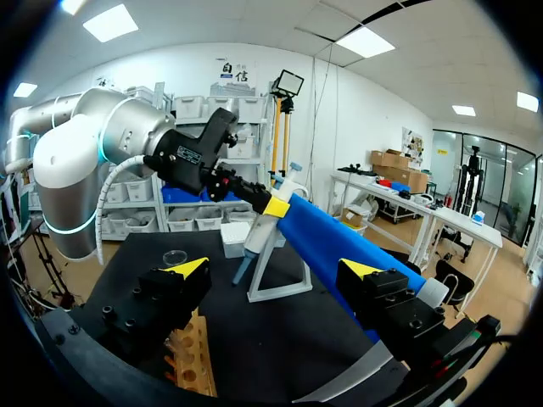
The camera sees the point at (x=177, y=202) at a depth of 5.3 feet.
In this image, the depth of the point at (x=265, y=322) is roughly 1.0 feet.
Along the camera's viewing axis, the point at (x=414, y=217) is 9.2 feet out.
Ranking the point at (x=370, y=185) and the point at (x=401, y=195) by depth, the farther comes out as the point at (x=370, y=185).
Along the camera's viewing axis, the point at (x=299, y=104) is 7.6 feet out.
